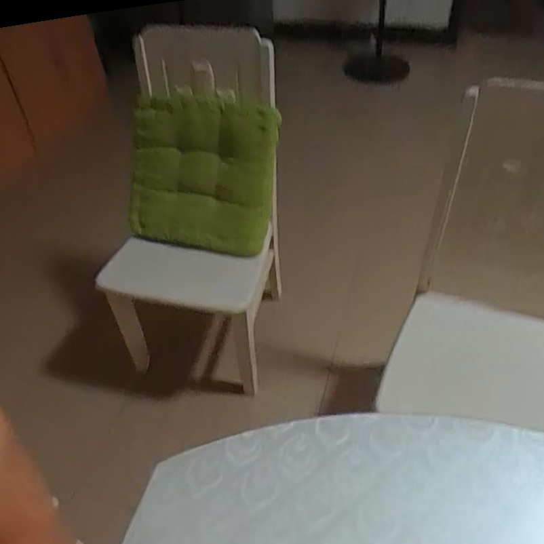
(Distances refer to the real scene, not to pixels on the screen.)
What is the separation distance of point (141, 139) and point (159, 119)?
0.232 feet

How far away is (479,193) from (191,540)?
88.9cm

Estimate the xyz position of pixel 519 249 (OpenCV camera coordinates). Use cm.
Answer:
(58.6, -5.2, 111.7)

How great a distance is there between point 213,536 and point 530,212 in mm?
920

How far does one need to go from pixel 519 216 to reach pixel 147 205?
95.8 cm

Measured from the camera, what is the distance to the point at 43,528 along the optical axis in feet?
1.063

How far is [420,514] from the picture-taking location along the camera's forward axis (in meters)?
0.527

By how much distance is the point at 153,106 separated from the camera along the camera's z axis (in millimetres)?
1214

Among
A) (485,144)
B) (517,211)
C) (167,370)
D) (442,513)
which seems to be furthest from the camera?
(167,370)

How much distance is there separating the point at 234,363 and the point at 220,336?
116 millimetres

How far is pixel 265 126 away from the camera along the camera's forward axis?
1164 mm

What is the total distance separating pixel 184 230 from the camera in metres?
1.356

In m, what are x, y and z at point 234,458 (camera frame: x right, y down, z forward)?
(-0.047, 0.231, 0.584)

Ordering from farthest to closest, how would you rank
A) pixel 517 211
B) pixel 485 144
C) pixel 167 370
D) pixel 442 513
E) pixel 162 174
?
pixel 167 370 → pixel 162 174 → pixel 517 211 → pixel 485 144 → pixel 442 513

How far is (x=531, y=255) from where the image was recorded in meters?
1.115

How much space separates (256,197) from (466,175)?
528 mm

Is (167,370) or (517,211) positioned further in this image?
(167,370)

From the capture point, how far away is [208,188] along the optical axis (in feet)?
4.146

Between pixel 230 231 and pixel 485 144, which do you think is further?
pixel 230 231

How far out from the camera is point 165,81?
1.301m

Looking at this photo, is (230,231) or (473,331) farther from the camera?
(230,231)

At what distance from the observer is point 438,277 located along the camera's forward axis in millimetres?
1331

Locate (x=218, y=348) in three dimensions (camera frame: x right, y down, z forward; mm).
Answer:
(-159, 228, 1406)
